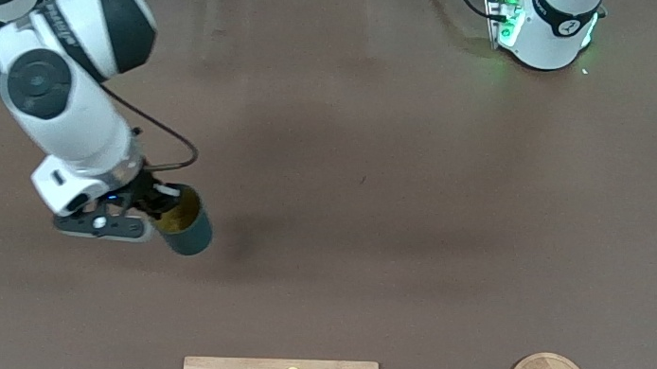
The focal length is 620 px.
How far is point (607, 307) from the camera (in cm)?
110.0
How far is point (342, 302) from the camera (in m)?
1.109
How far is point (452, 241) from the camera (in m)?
1.145
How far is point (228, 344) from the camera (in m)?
1.090
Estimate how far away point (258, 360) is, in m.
1.062
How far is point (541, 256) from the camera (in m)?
1.133
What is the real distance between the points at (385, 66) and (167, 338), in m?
0.704
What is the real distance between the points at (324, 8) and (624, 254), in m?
0.774
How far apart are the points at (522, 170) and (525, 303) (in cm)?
26.8
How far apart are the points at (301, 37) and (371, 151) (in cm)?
30.2
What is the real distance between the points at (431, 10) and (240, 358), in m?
0.846
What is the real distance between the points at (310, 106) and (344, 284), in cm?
37.4
